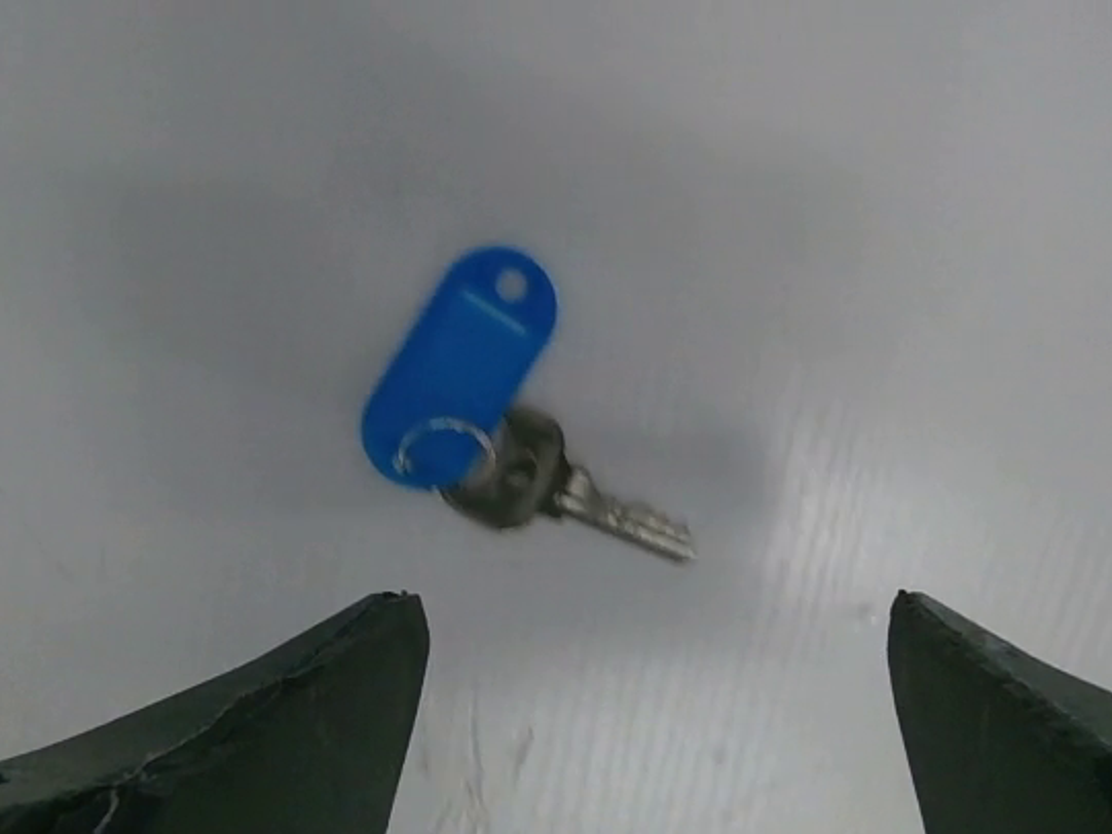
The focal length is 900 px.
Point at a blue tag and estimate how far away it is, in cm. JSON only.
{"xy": [440, 401], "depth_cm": 18.1}
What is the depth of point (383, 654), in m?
0.129
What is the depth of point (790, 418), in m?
0.199
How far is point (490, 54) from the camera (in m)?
0.177
